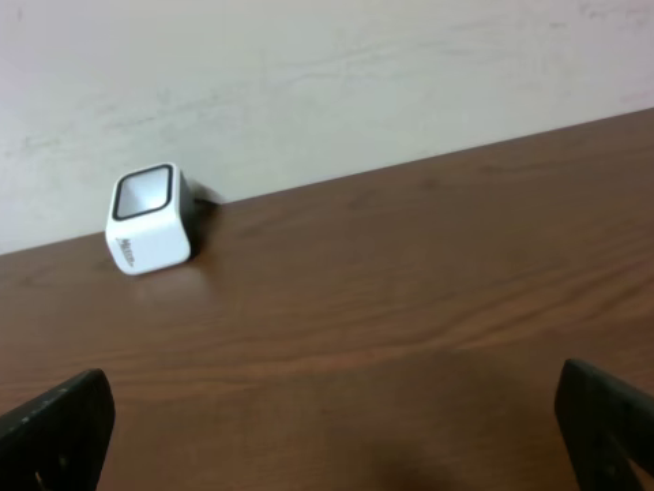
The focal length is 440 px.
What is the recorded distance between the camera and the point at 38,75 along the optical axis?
53.6 centimetres

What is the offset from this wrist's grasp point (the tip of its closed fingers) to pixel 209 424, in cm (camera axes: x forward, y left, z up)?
(21.9, 8.4, -9.3)

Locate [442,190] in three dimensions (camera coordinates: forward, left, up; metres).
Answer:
(0.522, -0.136, 0.065)

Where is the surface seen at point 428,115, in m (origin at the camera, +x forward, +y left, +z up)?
(0.580, -0.133, 0.171)

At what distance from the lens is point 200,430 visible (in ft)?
1.02

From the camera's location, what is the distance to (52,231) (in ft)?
2.15

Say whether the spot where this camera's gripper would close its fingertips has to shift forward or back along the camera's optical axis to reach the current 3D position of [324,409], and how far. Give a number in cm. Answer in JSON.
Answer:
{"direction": "forward", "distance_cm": 20.5}

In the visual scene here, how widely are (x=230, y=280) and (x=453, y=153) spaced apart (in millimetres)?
348

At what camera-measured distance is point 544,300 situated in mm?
335

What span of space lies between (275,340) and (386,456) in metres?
0.14

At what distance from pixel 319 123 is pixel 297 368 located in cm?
35.2

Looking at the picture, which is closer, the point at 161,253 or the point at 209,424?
the point at 209,424

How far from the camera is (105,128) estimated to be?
22.42 inches

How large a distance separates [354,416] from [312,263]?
0.19 metres

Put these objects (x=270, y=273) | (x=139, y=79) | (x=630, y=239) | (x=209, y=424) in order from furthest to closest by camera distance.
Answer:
(x=139, y=79) → (x=270, y=273) → (x=630, y=239) → (x=209, y=424)

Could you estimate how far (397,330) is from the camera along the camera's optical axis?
1.138 ft

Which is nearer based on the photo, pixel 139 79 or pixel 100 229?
pixel 139 79

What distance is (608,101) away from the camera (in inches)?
22.91

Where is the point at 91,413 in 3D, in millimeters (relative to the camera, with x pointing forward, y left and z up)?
(87, 46, -33)

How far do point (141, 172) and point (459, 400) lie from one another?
1.481 feet

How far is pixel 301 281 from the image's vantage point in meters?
0.43

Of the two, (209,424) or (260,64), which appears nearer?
(209,424)

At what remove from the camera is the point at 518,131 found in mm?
597

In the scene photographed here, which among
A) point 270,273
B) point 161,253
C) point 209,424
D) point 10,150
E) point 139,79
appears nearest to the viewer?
point 209,424

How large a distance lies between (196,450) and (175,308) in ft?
0.59

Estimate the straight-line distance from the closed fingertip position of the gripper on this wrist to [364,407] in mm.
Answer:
214

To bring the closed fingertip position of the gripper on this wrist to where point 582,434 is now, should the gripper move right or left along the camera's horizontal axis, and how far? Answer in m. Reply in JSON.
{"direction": "right", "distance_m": 0.051}
